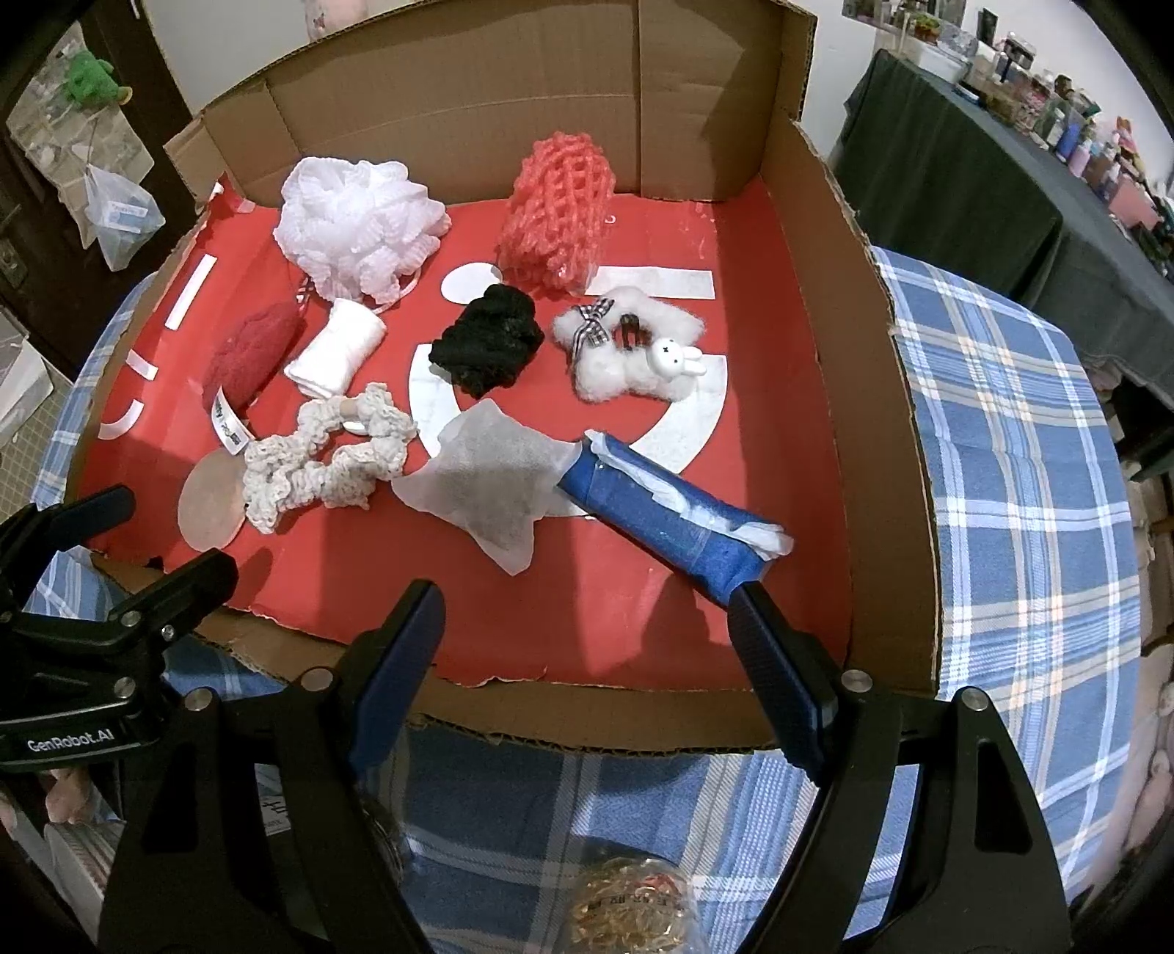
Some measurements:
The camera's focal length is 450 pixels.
How far should the jaws open to grab the black pom-pom at x=495, y=336? Report lengths in m.
Roughly 0.05 m.

Camera distance of the black pom-pom at x=495, y=336? Report lengths in m.
0.16 m, roughly.

Estimate the true distance between the dark red plush at x=246, y=359 and the cardboard box at x=690, y=94. Report lengths in m.
I get 0.26 m.

